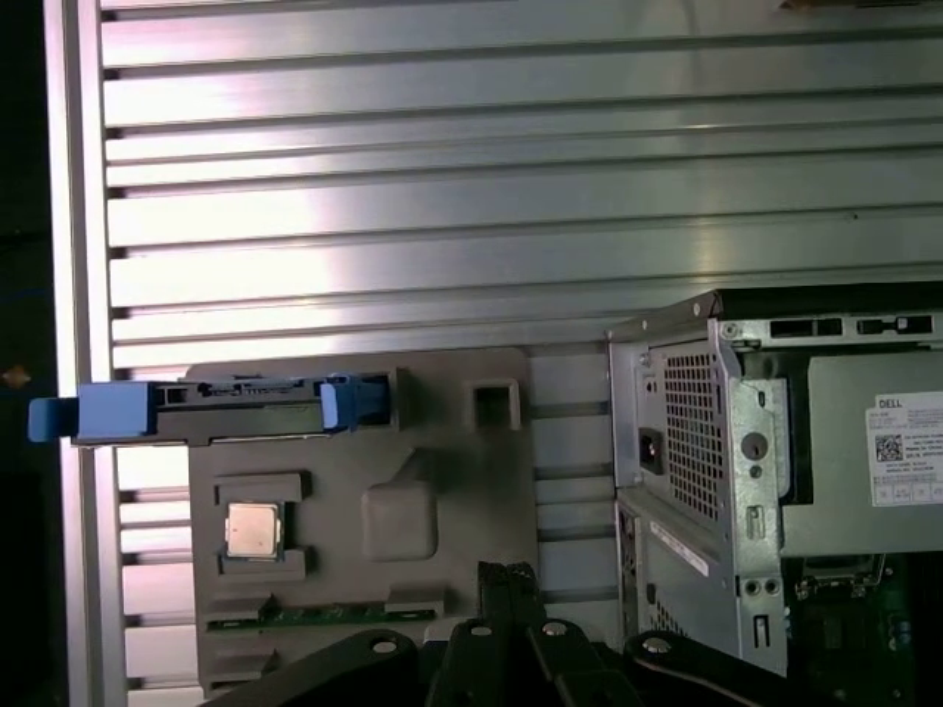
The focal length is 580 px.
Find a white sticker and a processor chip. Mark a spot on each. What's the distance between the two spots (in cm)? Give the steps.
White sticker: pixel (905, 423), depth ≈ 22.0 cm
Processor chip: pixel (254, 523), depth ≈ 35.4 cm
Offset across the image ≈ 30.8 cm
Depth offset = 35.4 − 22.0 = 13.4 cm
Straight-line distance = √(offset across the image² + depth offset²) = √(30.8² + 13.4²) = 33.6 cm
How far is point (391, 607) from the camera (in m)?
0.347
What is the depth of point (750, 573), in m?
0.203
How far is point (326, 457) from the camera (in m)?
0.369
